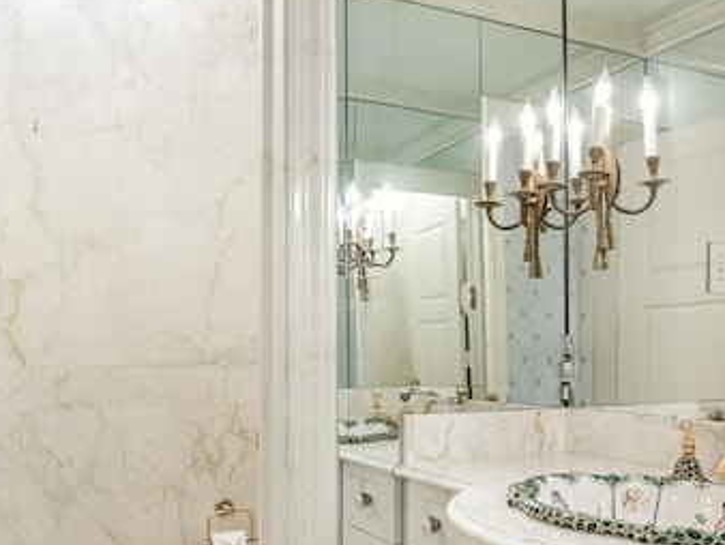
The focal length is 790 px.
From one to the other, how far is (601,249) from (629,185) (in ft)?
0.59

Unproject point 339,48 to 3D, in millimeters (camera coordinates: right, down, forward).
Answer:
(-53, -509, 1877)

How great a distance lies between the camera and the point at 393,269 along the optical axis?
203 cm

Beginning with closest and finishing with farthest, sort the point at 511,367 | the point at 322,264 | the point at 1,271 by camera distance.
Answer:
the point at 322,264 < the point at 511,367 < the point at 1,271

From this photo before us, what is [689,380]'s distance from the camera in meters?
1.92

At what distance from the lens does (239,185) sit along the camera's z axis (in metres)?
2.91

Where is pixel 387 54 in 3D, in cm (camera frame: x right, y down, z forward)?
(6, -54, 205)

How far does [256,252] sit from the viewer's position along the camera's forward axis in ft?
9.55

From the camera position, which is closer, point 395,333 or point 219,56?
point 395,333

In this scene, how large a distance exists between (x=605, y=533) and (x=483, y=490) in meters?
0.39

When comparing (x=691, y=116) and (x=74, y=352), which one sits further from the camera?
(x=74, y=352)

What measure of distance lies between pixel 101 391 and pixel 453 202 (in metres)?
1.35

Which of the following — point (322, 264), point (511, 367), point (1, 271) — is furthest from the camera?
point (1, 271)

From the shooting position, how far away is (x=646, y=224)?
6.86 feet

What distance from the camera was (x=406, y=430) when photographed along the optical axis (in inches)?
73.9

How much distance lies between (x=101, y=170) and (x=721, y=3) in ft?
6.22

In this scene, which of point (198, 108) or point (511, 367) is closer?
point (511, 367)

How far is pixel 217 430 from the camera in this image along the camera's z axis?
110 inches

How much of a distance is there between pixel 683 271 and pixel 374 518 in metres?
0.98

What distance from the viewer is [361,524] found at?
70.3 inches

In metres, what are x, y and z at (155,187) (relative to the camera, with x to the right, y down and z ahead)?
(-0.72, -0.29, 2.77)

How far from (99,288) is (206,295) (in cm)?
37

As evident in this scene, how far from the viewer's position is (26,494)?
8.16ft
